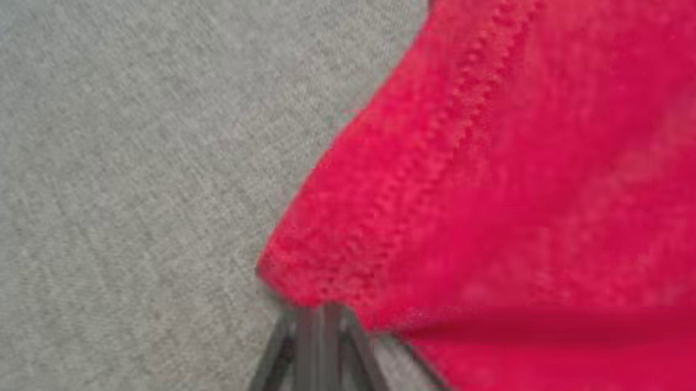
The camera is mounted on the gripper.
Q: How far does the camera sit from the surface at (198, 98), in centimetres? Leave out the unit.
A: 13.7
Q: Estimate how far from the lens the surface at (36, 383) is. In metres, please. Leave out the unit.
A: 0.101
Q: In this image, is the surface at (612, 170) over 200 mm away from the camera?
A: no
